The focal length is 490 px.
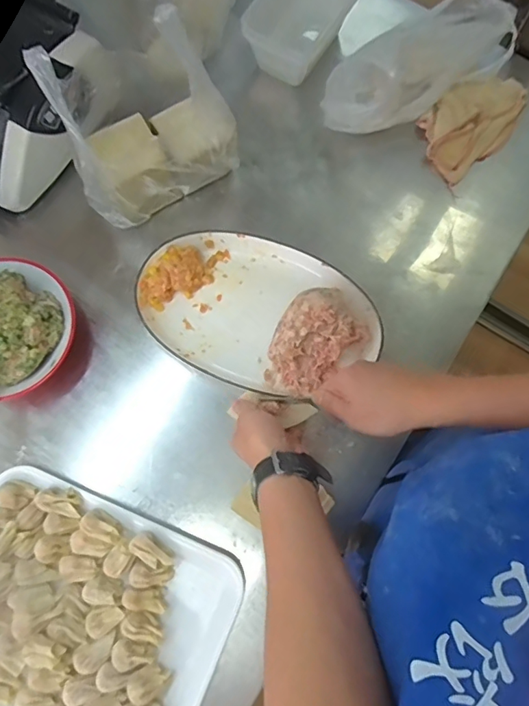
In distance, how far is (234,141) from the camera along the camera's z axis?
0.640 m

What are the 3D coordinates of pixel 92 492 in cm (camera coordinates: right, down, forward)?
(-20.6, 16.7, 58.0)

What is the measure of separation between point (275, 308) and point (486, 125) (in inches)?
16.47

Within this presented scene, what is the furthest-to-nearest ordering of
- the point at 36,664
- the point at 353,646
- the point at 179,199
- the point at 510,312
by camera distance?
the point at 510,312
the point at 179,199
the point at 36,664
the point at 353,646

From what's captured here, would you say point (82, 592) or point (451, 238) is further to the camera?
point (451, 238)

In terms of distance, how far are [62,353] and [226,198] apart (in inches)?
12.20

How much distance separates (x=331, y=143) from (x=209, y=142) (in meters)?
0.199

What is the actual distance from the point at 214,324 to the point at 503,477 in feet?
1.330

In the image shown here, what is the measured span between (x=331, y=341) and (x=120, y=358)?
27.2 cm

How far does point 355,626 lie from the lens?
1.145ft

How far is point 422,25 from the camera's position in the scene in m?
0.756

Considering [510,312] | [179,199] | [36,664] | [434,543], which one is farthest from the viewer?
[510,312]

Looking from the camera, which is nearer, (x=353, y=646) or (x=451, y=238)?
(x=353, y=646)

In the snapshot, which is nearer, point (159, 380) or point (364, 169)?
point (159, 380)

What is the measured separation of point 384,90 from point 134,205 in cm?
37.3

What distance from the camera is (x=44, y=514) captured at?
570 millimetres

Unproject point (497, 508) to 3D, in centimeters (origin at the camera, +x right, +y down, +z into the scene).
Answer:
(15.1, 10.0, 30.9)

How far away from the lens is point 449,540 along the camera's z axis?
0.974ft

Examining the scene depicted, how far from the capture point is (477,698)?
232 mm

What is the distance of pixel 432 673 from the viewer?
247mm

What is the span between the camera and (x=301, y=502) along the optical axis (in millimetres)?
426

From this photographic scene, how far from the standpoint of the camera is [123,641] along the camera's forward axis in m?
0.527

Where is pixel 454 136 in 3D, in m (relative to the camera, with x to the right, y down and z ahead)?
(0.272, -0.309, 0.697)
